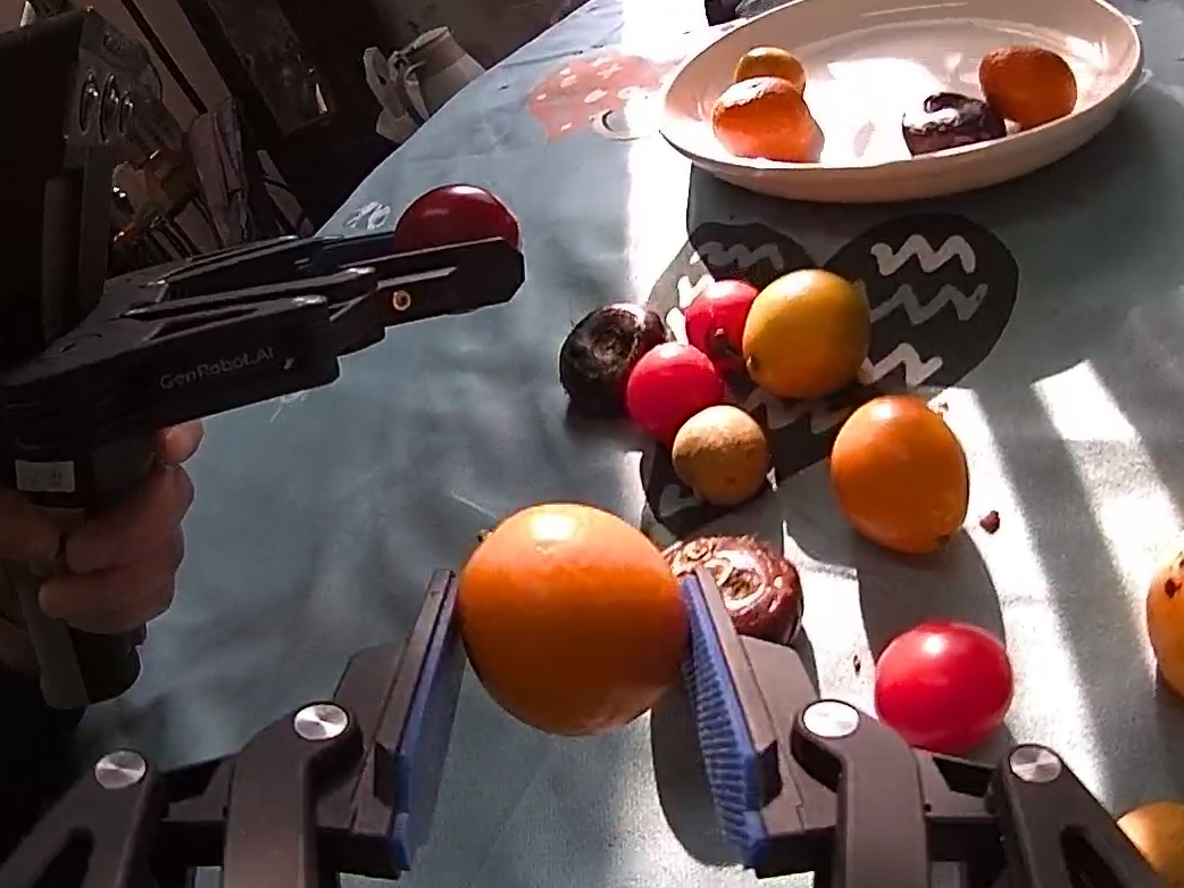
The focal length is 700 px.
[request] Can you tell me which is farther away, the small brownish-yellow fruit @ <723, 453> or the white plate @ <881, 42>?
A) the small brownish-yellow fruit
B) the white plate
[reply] B) the white plate
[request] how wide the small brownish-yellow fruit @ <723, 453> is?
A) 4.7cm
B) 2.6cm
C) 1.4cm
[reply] B) 2.6cm
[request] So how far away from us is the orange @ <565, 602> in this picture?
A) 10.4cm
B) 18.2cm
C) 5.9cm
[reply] A) 10.4cm
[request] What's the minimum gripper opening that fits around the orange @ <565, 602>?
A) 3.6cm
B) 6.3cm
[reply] A) 3.6cm
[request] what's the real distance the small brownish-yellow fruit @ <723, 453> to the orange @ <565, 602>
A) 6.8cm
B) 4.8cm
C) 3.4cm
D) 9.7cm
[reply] D) 9.7cm
